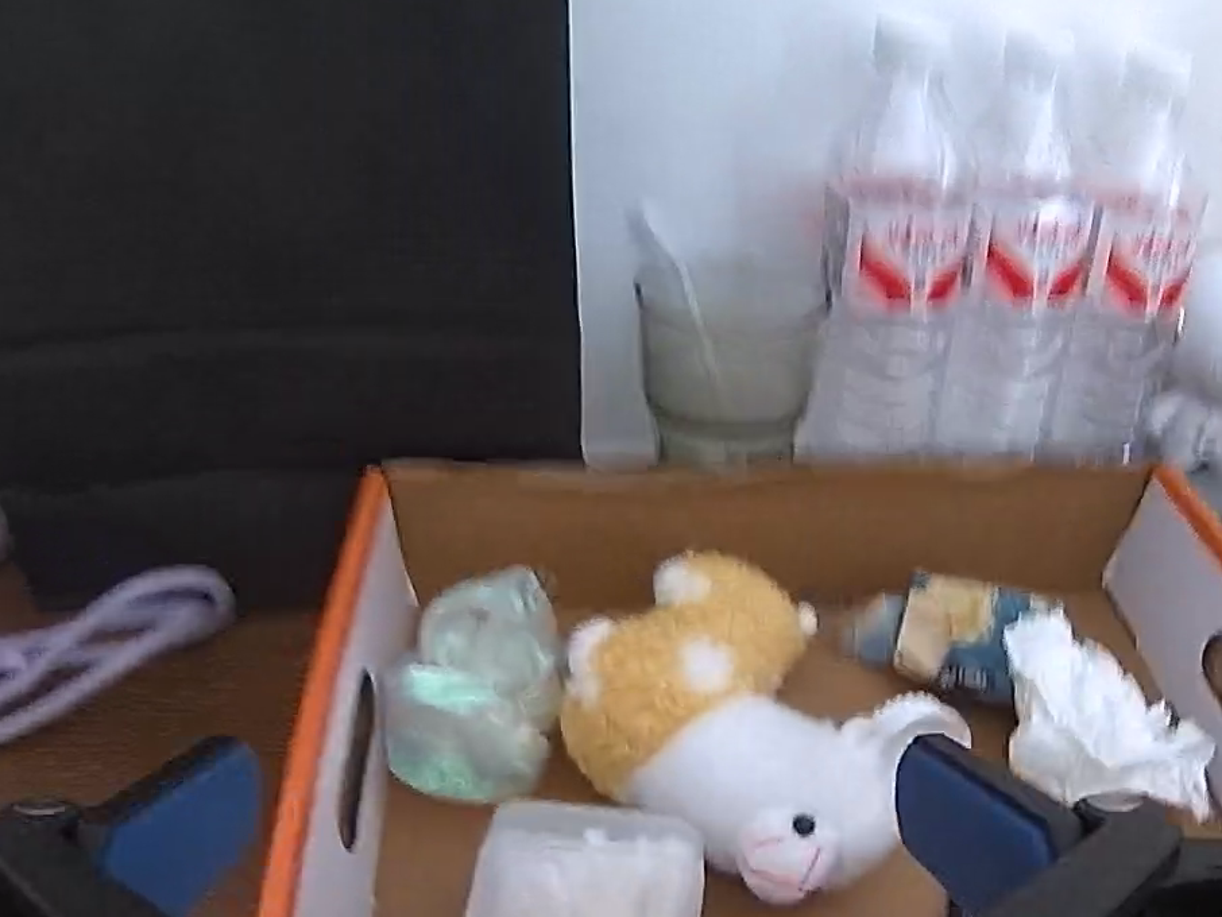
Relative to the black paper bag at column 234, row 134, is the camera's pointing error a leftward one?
no
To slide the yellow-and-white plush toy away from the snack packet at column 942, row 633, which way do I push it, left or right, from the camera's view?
left
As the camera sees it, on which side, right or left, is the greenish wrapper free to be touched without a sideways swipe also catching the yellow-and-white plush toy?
left
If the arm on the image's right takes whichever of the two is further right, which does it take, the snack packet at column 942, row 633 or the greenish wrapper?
the snack packet
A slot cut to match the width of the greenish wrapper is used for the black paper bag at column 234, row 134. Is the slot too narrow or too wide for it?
too narrow
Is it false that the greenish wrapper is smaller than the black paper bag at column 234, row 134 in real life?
no
